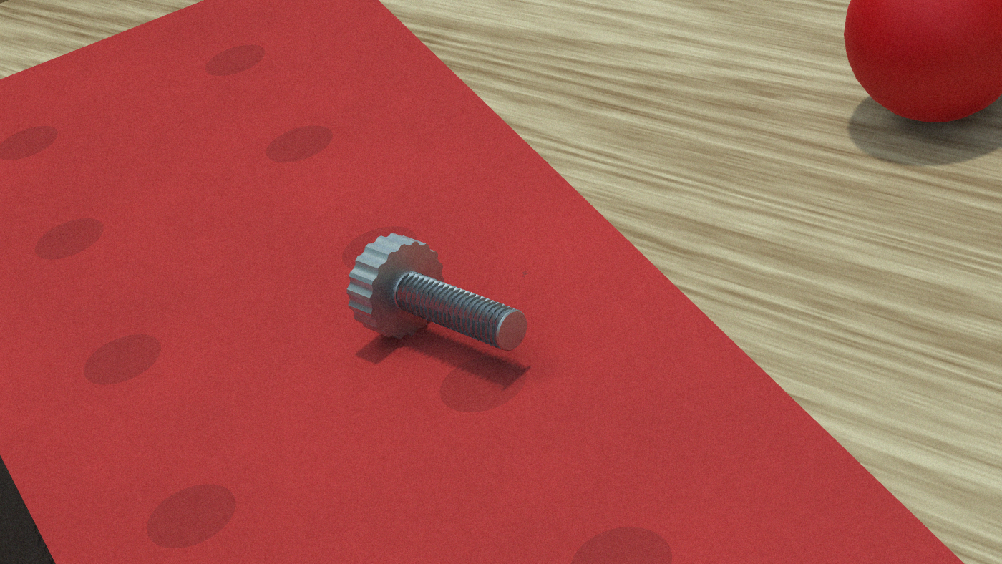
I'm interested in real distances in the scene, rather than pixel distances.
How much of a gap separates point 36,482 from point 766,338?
138mm

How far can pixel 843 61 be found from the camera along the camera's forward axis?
1.280ft

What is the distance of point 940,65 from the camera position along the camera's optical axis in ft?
1.11

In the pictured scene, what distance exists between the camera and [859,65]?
35.1 centimetres

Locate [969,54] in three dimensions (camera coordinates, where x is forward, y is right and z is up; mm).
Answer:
(338, 90, 44)

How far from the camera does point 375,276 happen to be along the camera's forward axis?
33.0 cm

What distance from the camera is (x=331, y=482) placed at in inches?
12.18

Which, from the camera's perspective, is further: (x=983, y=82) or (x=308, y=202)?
(x=308, y=202)

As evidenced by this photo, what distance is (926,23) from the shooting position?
0.34 m

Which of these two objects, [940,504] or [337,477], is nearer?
[940,504]

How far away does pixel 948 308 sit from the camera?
311 millimetres

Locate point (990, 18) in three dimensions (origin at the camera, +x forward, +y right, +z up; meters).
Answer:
(0.337, 0.094, 0.050)

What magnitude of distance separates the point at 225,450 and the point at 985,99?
162mm

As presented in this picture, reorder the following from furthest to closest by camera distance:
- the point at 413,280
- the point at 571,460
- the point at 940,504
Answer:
the point at 413,280
the point at 571,460
the point at 940,504

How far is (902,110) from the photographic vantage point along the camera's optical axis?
35.1 cm

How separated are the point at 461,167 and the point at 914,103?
0.10 m

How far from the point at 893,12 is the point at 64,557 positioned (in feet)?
0.61

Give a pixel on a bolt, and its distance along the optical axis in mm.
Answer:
(420,295), 329 mm
